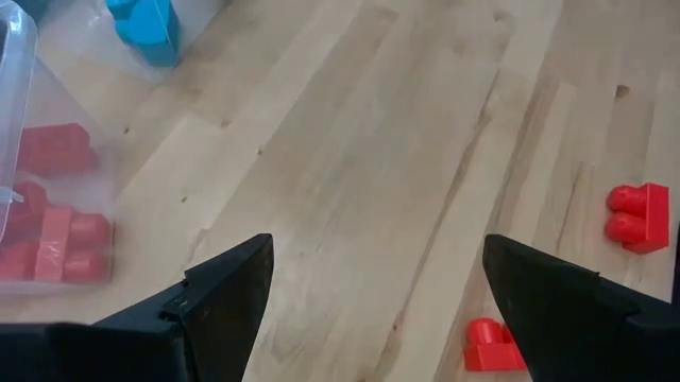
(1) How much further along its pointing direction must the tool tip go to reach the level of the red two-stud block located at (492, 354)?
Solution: 0.12 m.
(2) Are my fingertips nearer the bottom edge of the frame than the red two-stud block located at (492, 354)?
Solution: No.
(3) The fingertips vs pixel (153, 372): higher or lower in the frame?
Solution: Higher.
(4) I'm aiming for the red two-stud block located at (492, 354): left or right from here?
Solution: Right.
